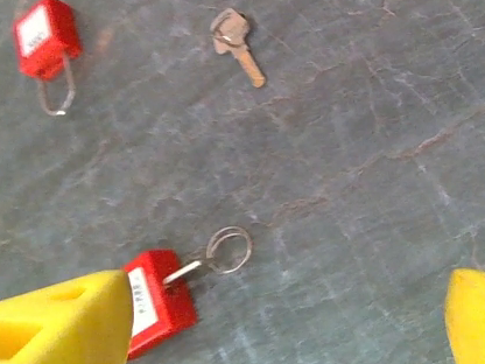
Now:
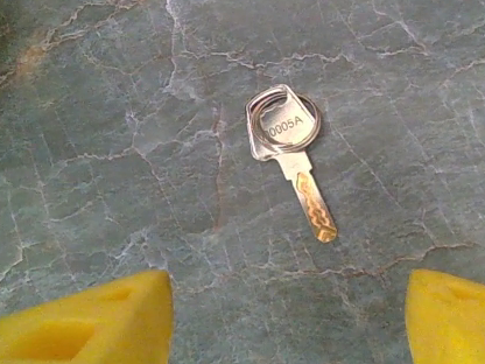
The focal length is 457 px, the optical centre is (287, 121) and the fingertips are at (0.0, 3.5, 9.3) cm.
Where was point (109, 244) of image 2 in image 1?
[147, 126]
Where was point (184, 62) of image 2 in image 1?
[181, 16]
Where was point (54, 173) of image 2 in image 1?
[117, 97]
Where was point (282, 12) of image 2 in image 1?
out of view
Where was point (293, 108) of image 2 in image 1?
[235, 19]
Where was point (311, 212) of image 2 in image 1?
[250, 73]
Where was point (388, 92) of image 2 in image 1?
out of view
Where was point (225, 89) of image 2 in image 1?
[203, 23]
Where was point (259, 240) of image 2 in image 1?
[225, 98]
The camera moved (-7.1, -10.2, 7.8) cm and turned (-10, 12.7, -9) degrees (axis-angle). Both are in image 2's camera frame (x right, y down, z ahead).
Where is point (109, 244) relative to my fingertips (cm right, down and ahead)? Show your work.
In image 1: (147, 126)
Lens distortion: small
Corrected for the turn = (147, 126) rotated by (10, -12.7, 9) degrees = (30, 8)
Shift in y = 8 - 244 = -236 px
Pixels from centre = 8 - 121 = -113 px
Depth = (focal length * move down - pixels from centre * move ahead) / shift = (457 * (-10.2) - (-113) * 7.8) / (-236) = (-4661.4 - (-881.4)) / (-236) = -3780 / (-236) = 16.0 cm
Right of the camera = (x - centre x) * depth / focal length = (109 - 287) * 16.0 / 457 = -6.2 cm
Down from the camera = (y - centre y) * depth / focal length = (244 - 121) * 16.0 / 457 = 4.3 cm
From the fingertips = (right, down, depth) - fingertips = (-6.2, 4.3, 16.0) - (0.0, 3.5, 9.3) = (-6.2, 0.8, 6.7) cm
Between the fingers? no
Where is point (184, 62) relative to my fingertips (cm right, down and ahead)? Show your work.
In image 1: (181, 16)
Lens distortion: small
Corrected for the turn = (181, 16) rotated by (10, -12.7, 9) degrees = (84, -112)
Shift in y = -112 - 62 = -174 px
Pixels from centre = -112 - 121 = -233 px
Depth = (focal length * move down - pixels from centre * move ahead) / shift = (457 * (-10.2) - (-233) * 7.8) / (-174) = (-4661.4 - (-1817.4)) / (-174) = -2844 / (-174) = 16.3 cm
Right of the camera = (x - centre x) * depth / focal length = (184 - 287) * 16.3 / 457 = -3.7 cm
Down from the camera = (y - centre y) * depth / focal length = (62 - 121) * 16.3 / 457 = -2.1 cm
From the fingertips = (right, down, depth) - fingertips = (-3.7, -2.1, 16.3) - (0.0, 3.5, 9.3) = (-3.7, -5.6, 7.0) cm
Between the fingers? no
